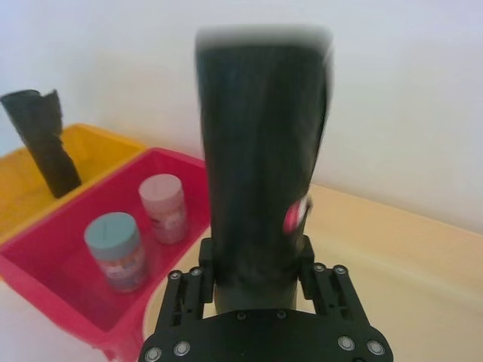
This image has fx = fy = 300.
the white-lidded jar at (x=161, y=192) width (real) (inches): 1.7
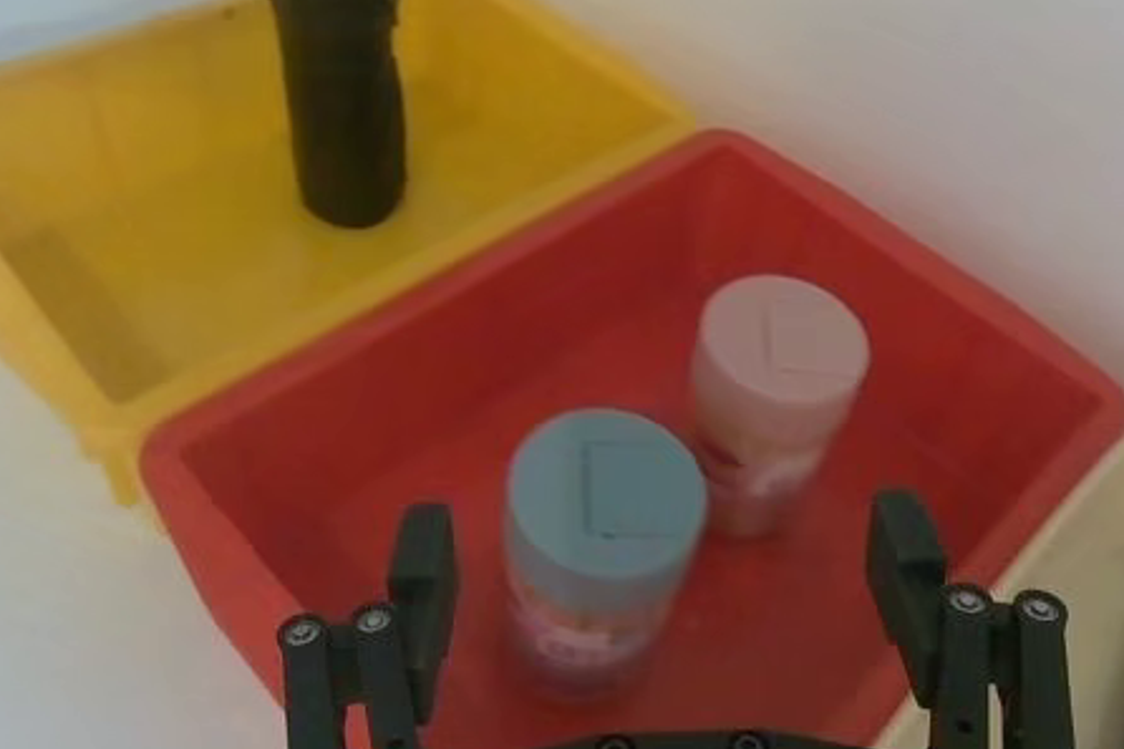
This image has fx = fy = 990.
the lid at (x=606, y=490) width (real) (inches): 1.9
